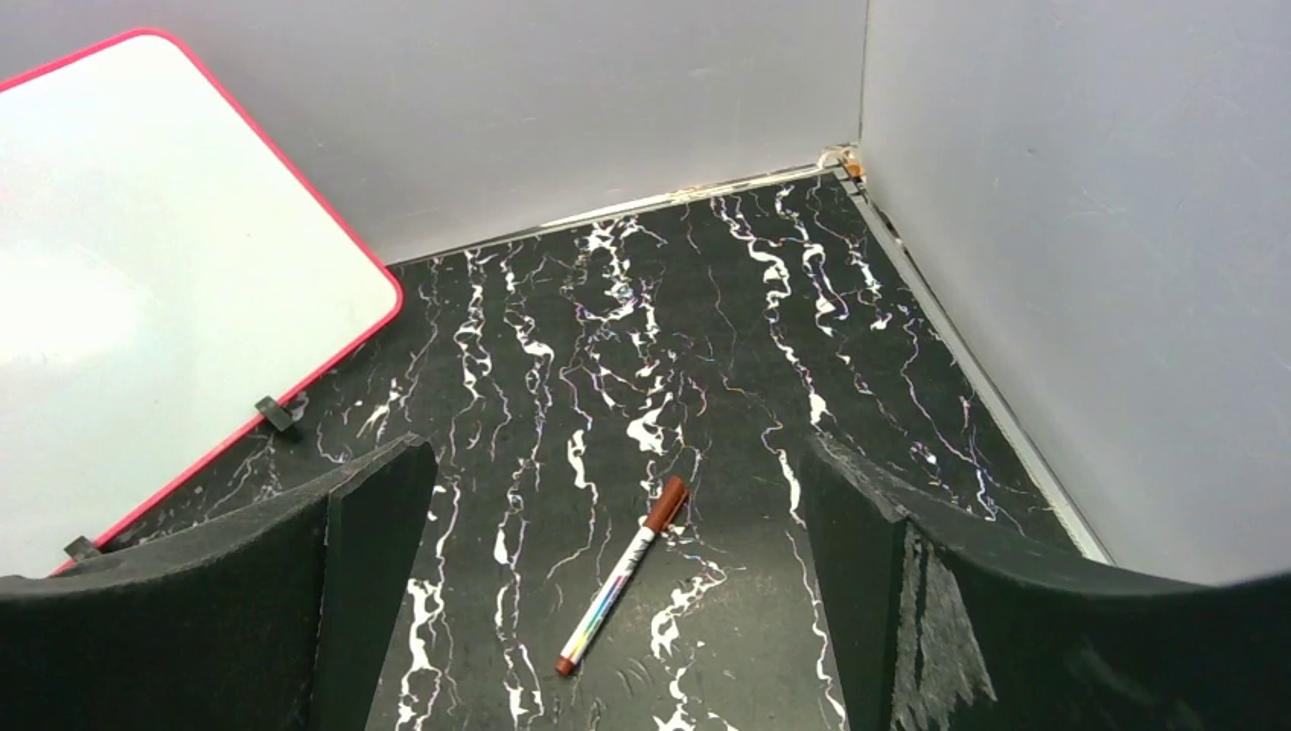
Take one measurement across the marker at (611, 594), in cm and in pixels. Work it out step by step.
Real size ~ 14.0 cm
Endpoints: (561, 675), (682, 481)
Size in the image = sqrt((682 - 561)**2 + (675 - 481)**2) = 229 px
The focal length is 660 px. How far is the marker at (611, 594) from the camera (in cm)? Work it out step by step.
Distance from the camera = focal length * real size / size in the image = 660 * 14.0 / 229 = 40.3 cm
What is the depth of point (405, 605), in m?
0.423
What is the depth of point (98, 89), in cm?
50.2
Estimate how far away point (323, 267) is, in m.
0.571
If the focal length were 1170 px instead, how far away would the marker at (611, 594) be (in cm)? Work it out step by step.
Distance from the camera = focal length * real size / size in the image = 1170 * 14.0 / 229 = 71.5 cm
